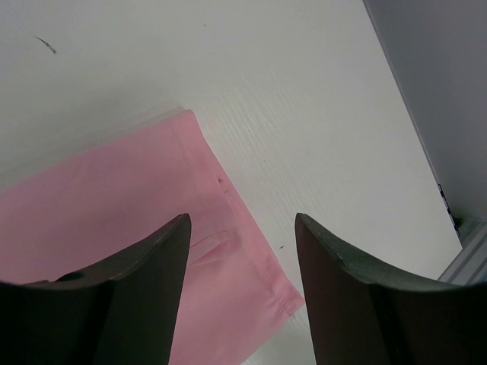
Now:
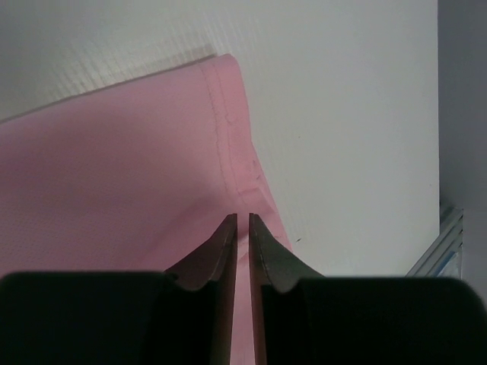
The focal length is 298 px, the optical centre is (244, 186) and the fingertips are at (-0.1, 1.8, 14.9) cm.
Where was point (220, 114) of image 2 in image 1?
[184, 146]
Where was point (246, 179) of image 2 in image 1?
[214, 191]
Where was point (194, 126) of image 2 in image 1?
[171, 158]
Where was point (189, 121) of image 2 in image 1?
[167, 154]
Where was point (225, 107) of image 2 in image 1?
[187, 141]
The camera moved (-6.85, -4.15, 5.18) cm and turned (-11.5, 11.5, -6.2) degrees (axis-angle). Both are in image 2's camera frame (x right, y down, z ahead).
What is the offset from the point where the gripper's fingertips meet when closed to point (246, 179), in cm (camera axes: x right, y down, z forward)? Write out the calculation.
Same point in image 1: (214, 191)
Lens distortion: small
Corrected for the turn = (214, 191) rotated by (11.5, -11.5, 6.2) degrees = (153, 122)
Shift in x = 153 − 246 = -93 px
Pixels from centre = 153 − 244 = -91 px
Depth = (focal length × move right − pixels from centre × move ahead) / shift = (298 × (-6.85) − (-91) × 5.18) / (-93) = (-2041.3 − (-471.38)) / (-93) = -1569.92 / (-93) = 16.9 cm
Right of the camera = (x − centre x) × depth / focal length = (246 − 244) × 16.9 / 298 = 0.1 cm
Down from the camera = (y − centre y) × depth / focal length = (179 − 186) × 16.9 / 298 = -0.4 cm
From the fingertips = (right, down, depth) − fingertips = (0.1, -0.4, 16.9) − (-0.1, 1.8, 14.9) = (0.2, -2.2, 2.0) cm
Is that point where the fingertips would close? no
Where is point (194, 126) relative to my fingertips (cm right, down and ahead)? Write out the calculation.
Same point in image 1: (171, 158)
Lens distortion: small
Corrected for the turn = (171, 158) rotated by (11.5, -11.5, 6.2) degrees = (106, 79)
Shift in x = 106 − 194 = -88 px
Pixels from centre = 106 − 244 = -138 px
Depth = (focal length × move right − pixels from centre × move ahead) / shift = (298 × (-6.85) − (-138) × 5.18) / (-88) = (-2041.3 − (-714.84)) / (-88) = -1326.46 / (-88) = 15.1 cm
Right of the camera = (x − centre x) × depth / focal length = (194 − 244) × 15.1 / 298 = -2.5 cm
Down from the camera = (y − centre y) × depth / focal length = (126 − 186) × 15.1 / 298 = -3.0 cm
From the fingertips = (right, down, depth) − fingertips = (-2.5, -3.0, 15.1) − (-0.1, 1.8, 14.9) = (-2.4, -4.8, 0.2) cm
Is that point where the fingertips would close? no
